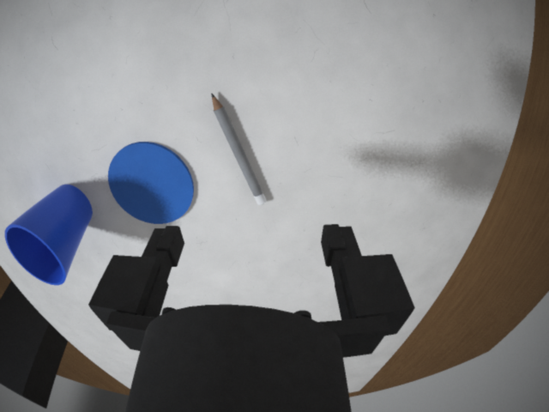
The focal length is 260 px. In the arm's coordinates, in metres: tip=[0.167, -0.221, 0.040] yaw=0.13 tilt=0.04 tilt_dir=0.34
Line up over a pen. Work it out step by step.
Pen: pixel (238, 150)
Spot straight below the gripper: (253, 144)
Offset right in the picture ≈ -0.011 m
Offset up in the picture ≈ -0.002 m
Picture right, in the arm's axes = (cos(yaw), sin(yaw)) = (cos(0.13), sin(0.13)) = (0.992, 0.130)
Picture up, in the arm's axes = (-sin(yaw), cos(yaw)) = (-0.130, 0.992)
Move = offset right · picture right + offset up · picture up = -0.011 · (0.992, 0.130) + (-0.002) · (-0.130, 0.992) = (-0.011, -0.003) m
New position = tip + move = (0.167, -0.221) + (-0.011, -0.003) = (0.156, -0.224) m
Distance to move = √((-0.011)² + (-0.003)²) = 0.011 m
Lined up before the move (within 0.02 m)? 0.011 < 0.02, so yes
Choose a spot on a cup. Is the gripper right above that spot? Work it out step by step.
Cup: pixel (54, 230)
Spot straight below the gripper: (253, 144)
Offset right in the picture ≈ -0.175 m
Offset up in the picture ≈ -0.033 m
Picture right, in the arm's axes = (cos(yaw), sin(yaw)) = (cos(0.13), sin(0.13)) = (0.992, 0.130)
Picture up, in the arm's axes = (-sin(yaw), cos(yaw)) = (-0.130, 0.992)
Move = offset right · picture right + offset up · picture up = -0.175 · (0.992, 0.130) + (-0.033) · (-0.130, 0.992) = (-0.169, -0.055) m
New position = tip + move = (0.167, -0.221) + (-0.169, -0.055) = (-0.002, -0.276) m
Distance to move = √((-0.169)² + (-0.055)²) = 0.178 m
Lined up (within 0.02 m)? 0.178 ≥ 0.02, so no
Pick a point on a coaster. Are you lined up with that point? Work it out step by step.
Coaster: pixel (151, 183)
Spot straight below the gripper: (253, 144)
Offset right in the picture ≈ -0.095 m
Offset up in the picture ≈ -0.029 m
Picture right, in the arm's axes = (cos(yaw), sin(yaw)) = (cos(0.13), sin(0.13)) = (0.992, 0.130)
Picture up, in the arm's axes = (-sin(yaw), cos(yaw)) = (-0.130, 0.992)
Move = offset right · picture right + offset up · picture up = -0.095 · (0.992, 0.130) + (-0.029) · (-0.130, 0.992) = (-0.090, -0.041) m
New position = tip + move = (0.167, -0.221) + (-0.090, -0.041) = (0.077, -0.262) m
Distance to move = √((-0.090)² + (-0.041)²) = 0.099 m
Lined up (within 0.02 m)? 0.099 ≥ 0.02, so no
